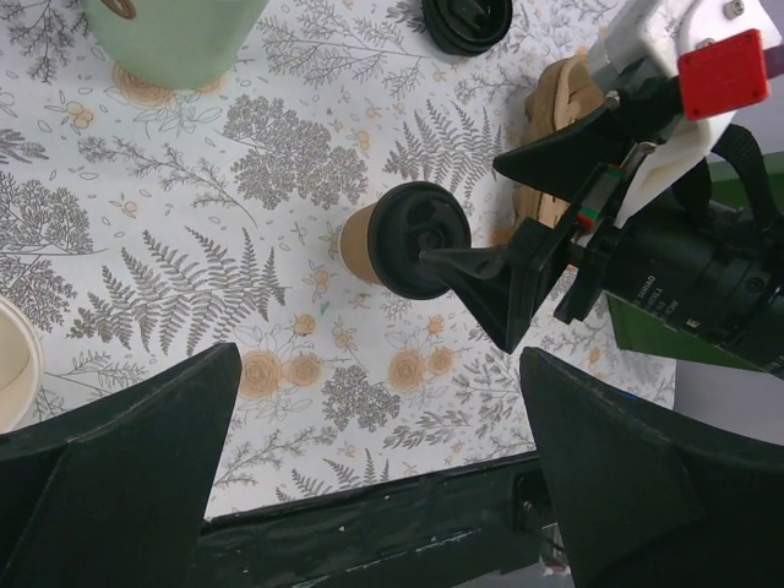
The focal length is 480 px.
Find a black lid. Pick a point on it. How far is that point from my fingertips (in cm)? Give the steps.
Where the fingertips would meet: pixel (378, 356), depth ≈ 14.9 cm
Black lid: pixel (418, 217), depth ≈ 34.5 cm
Forward = object depth − fingertip depth = 34.5 − 14.9 = 19.6 cm
Right of the fingertips ≈ 2.7 cm
Down from the fingertips ≈ -7.6 cm
Total distance = √(forward² + right² + down²) = √(19.6² + 2.7² + (-7.6)²) = 21.2 cm
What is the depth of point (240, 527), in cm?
39.8
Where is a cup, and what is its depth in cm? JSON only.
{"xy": [175, 43], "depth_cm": 28.7}
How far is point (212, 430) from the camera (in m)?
0.128
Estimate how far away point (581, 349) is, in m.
0.605
